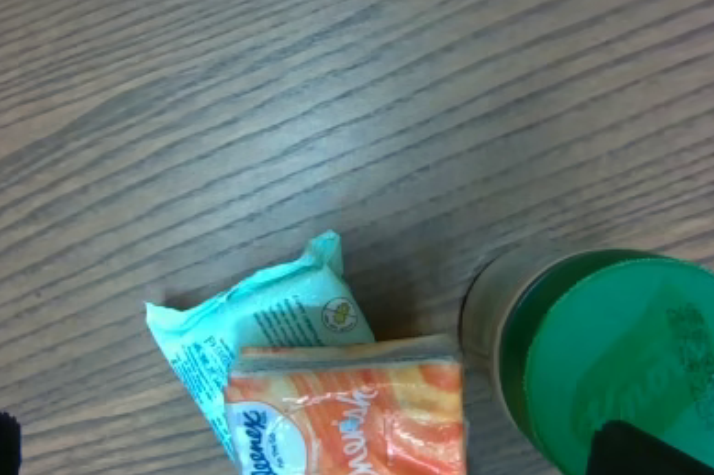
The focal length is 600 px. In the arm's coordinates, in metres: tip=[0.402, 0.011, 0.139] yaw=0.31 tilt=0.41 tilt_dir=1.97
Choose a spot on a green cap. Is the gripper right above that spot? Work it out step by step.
Green cap: pixel (652, 353)
Going straight down, the gripper lands at: (319, 322)
Error right in the picture ≈ 0.087 m
Error up in the picture ≈ 0.003 m
Picture right, in the arm's axes = (cos(yaw), sin(yaw)) = (cos(0.31), sin(0.31)) = (0.952, 0.305)
Picture up, in the arm's axes = (-sin(yaw), cos(yaw)) = (-0.305, 0.952)
Move = error right × picture right + error up × picture up = 0.087 × (0.952, 0.305) + 0.003 × (-0.305, 0.952) = (0.082, 0.029) m
Goal = tip + move = (0.402, 0.011) + (0.082, 0.029) = (0.484, 0.040) m
Length of the move = √(0.082² + 0.029²) = 0.087 m
Lined up (within 0.02 m)? 0.087 ≥ 0.02, so no
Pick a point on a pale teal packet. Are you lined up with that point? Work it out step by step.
Pale teal packet: pixel (289, 307)
Going straight down, the gripper lands at: (319, 322)
Error right in the picture ≈ -0.011 m
Error up in the picture ≈ 0.006 m
Picture right, in the arm's axes = (cos(yaw), sin(yaw)) = (cos(0.31), sin(0.31)) = (0.952, 0.305)
Picture up, in the arm's axes = (-sin(yaw), cos(yaw)) = (-0.305, 0.952)
Move = error right × picture right + error up × picture up = -0.011 × (0.952, 0.305) + 0.006 × (-0.305, 0.952) = (-0.012, 0.002) m
Goal = tip + move = (0.402, 0.011) + (-0.012, 0.002) = (0.390, 0.013) m
Length of the move = √((-0.012)² + 0.002²) = 0.012 m
Lined up (within 0.02 m)? 0.012 < 0.02, so yes
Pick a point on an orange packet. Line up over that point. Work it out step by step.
Orange packet: pixel (342, 413)
Going straight down, the gripper lands at: (319, 322)
Error right in the picture ≈ 0.008 m
Error up in the picture ≈ -0.025 m
Picture right, in the arm's axes = (cos(yaw), sin(yaw)) = (cos(0.31), sin(0.31)) = (0.952, 0.305)
Picture up, in the arm's axes = (-sin(yaw), cos(yaw)) = (-0.305, 0.952)
Move = error right × picture right + error up × picture up = 0.008 × (0.952, 0.305) + (-0.025) × (-0.305, 0.952) = (0.015, -0.021) m
Goal = tip + move = (0.402, 0.011) + (0.015, -0.021) = (0.417, -0.010) m
Length of the move = √(0.015² + (-0.021)²) = 0.026 m
Lined up to begin with (within 0.02 m)? 0.026 ≥ 0.02, so no
